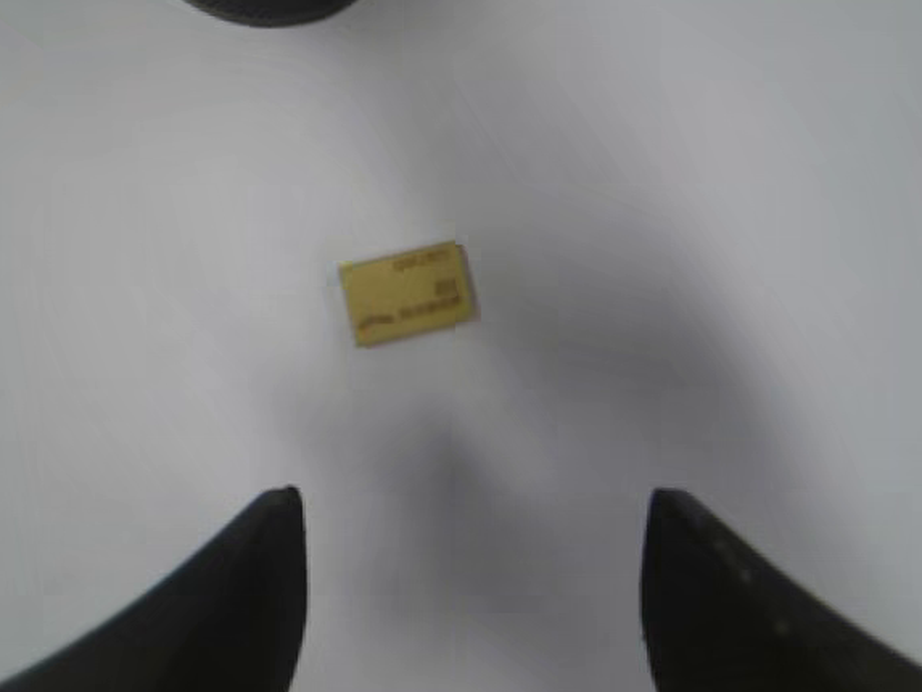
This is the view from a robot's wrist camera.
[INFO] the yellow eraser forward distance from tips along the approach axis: 0.10 m
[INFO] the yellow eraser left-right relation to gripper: left
